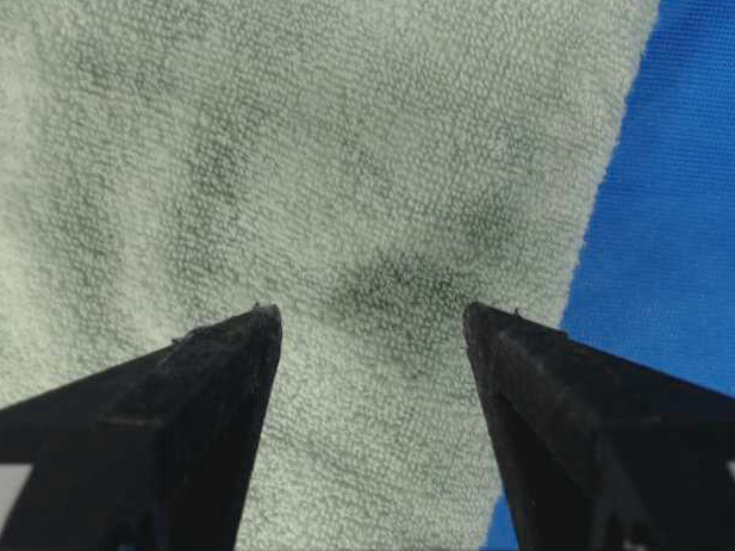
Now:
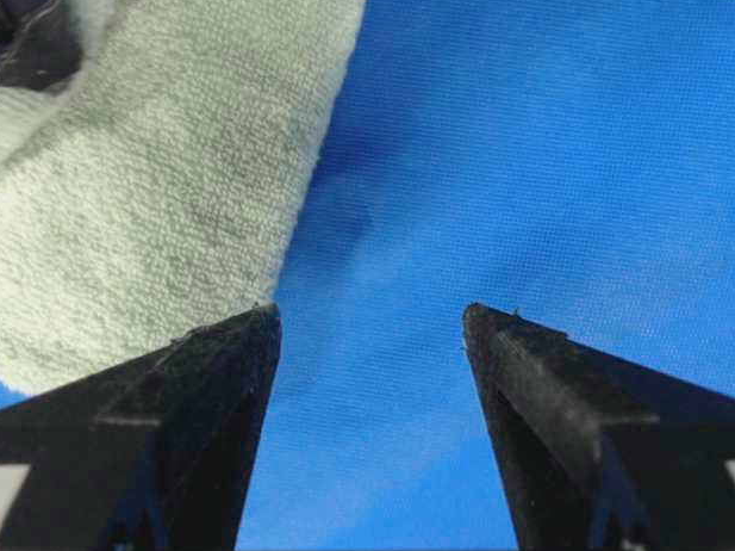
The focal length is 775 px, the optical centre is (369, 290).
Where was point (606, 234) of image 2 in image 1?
out of view
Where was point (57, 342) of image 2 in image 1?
out of view
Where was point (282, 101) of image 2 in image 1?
hidden
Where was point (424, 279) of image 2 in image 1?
hidden
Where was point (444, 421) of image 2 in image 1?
out of view
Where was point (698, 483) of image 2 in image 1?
on the gripper
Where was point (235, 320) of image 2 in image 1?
on the gripper
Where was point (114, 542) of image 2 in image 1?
on the gripper
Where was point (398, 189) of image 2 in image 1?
hidden
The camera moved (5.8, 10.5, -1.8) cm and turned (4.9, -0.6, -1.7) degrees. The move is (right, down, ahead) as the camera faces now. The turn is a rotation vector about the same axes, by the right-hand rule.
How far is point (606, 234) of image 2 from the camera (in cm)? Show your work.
Match in image 1: out of view, so can't triangulate
Estimated depth ≈ 25.0 cm
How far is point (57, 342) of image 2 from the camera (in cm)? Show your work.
Match in image 1: out of view, so can't triangulate
Estimated depth ≈ 21.6 cm
